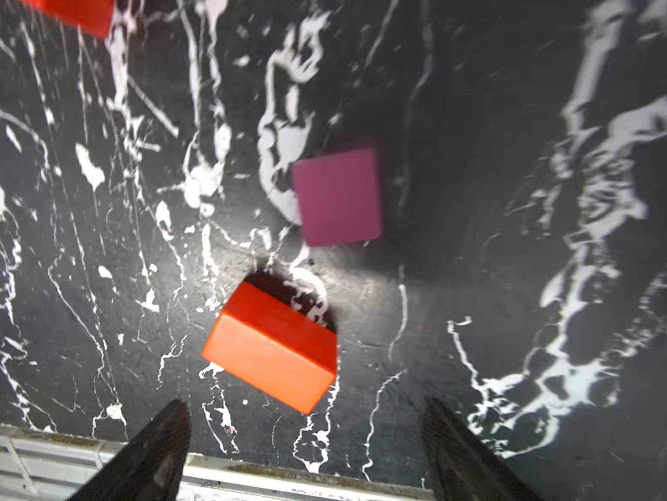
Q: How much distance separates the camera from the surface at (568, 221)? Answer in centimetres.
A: 13.2 centimetres.
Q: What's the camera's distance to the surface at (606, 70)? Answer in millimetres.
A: 114 millimetres.
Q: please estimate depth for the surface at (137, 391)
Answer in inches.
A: 6.9 inches.
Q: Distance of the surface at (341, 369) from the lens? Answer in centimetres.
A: 16.2 centimetres.
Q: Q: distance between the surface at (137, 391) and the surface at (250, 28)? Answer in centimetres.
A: 20.9 centimetres.
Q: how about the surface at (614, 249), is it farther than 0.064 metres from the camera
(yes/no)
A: Yes.
